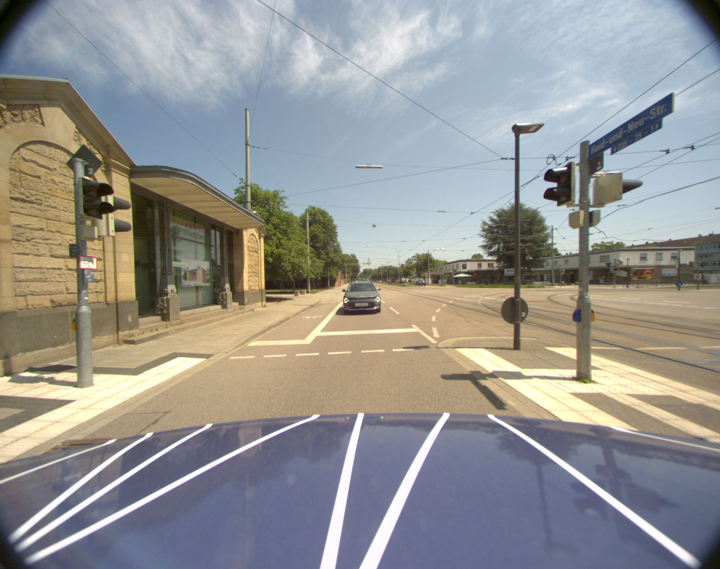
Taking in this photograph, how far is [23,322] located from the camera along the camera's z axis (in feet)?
14.3

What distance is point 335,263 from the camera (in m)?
44.6

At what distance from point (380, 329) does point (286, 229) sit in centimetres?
1438

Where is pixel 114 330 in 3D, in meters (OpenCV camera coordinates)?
(-5.76, 1.01, 5.89)

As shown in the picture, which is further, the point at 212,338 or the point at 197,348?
the point at 212,338

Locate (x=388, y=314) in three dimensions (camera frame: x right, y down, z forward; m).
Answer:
(1.22, 1.22, 11.42)

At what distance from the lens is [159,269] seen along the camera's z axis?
7.61m

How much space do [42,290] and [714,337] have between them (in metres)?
15.2

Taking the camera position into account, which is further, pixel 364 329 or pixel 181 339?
pixel 364 329

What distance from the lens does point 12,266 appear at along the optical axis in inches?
168

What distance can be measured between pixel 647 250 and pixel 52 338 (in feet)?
246

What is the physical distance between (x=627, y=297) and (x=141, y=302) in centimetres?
2761

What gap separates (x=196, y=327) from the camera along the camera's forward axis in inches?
331

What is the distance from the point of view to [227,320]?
10.4 metres

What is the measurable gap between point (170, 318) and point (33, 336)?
10.6 feet

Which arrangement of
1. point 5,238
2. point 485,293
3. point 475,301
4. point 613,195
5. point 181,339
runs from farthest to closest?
point 485,293, point 475,301, point 181,339, point 5,238, point 613,195

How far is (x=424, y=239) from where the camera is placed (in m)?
24.8

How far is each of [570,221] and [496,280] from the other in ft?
191

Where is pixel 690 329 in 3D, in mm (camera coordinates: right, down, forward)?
(9968, 1260, 7660)

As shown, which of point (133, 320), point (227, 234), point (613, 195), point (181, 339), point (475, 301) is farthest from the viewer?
point (475, 301)

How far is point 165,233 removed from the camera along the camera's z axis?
7690mm

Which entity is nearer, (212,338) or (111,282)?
(111,282)

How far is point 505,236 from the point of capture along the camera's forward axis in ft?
180
